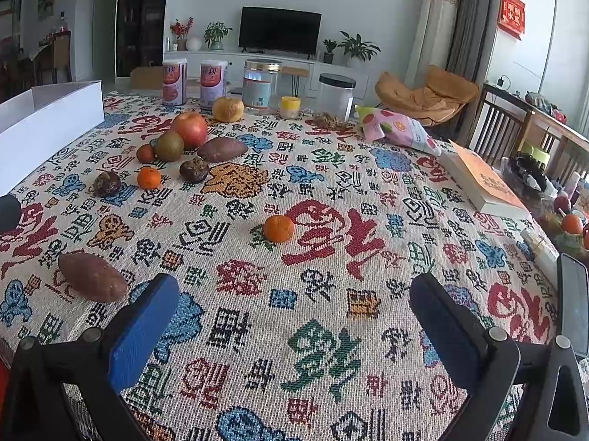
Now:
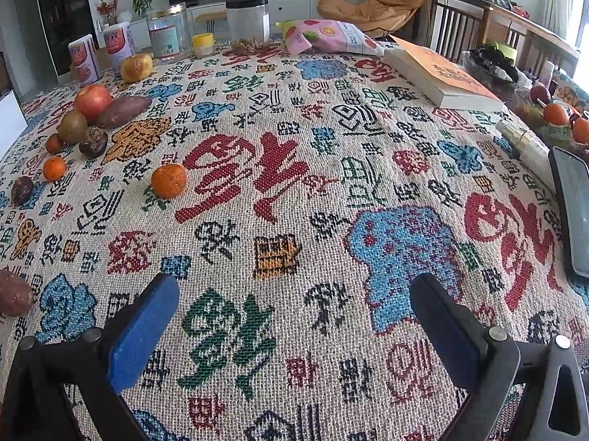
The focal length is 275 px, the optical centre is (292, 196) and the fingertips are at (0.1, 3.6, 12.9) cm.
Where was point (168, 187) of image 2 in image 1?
[281, 235]
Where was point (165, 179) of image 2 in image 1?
[279, 228]
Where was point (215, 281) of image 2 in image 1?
[318, 315]
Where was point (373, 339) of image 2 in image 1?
[423, 369]
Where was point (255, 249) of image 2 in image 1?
[348, 297]
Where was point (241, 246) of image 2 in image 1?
[337, 293]
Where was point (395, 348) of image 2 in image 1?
[436, 377]
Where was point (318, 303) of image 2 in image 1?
[390, 341]
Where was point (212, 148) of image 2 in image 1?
[309, 210]
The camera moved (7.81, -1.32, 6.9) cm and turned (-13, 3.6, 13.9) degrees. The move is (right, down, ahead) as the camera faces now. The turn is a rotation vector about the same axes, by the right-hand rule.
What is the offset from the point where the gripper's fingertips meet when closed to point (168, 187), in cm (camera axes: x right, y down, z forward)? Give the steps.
In image 1: (281, 235)
Lens distortion: too large to triangulate
Estimated depth ~ 22.0 cm
Right of the camera ~ -10.7 cm
Down from the camera ~ -0.8 cm
Offset = (right, down, depth) - fingertips = (-10.7, -0.8, 22.0) - (0.1, 3.6, 12.9) = (-10.8, -4.4, 9.1) cm
Is that point where the fingertips would close? no
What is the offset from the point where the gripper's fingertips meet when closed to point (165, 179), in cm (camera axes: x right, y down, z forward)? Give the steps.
In image 1: (279, 228)
Lens distortion: too large to triangulate
Estimated depth ~ 21.8 cm
Right of the camera ~ -10.9 cm
Down from the camera ~ -1.5 cm
Offset = (right, down, depth) - fingertips = (-10.9, -1.5, 21.8) - (0.1, 3.6, 12.9) = (-11.0, -5.1, 8.9) cm
Is that point where the fingertips would close? no
